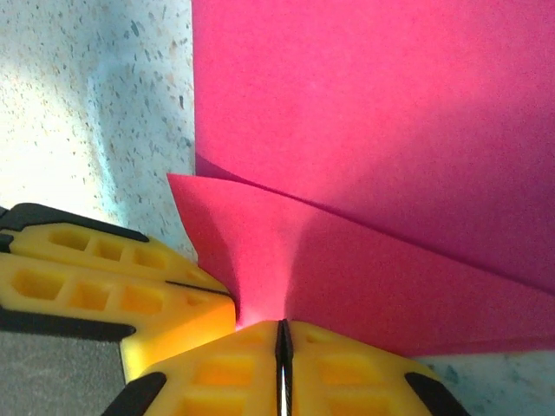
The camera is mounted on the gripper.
the spot at pixel x=60, y=128 distance from viewpoint	175 mm
camera-to-spot at pixel x=366, y=144 distance	63 mm
the spot at pixel x=22, y=257 depth (from camera)	83 mm
the spot at pixel x=182, y=342/the spot at pixel x=393, y=256 farther from lens	the spot at pixel x=182, y=342
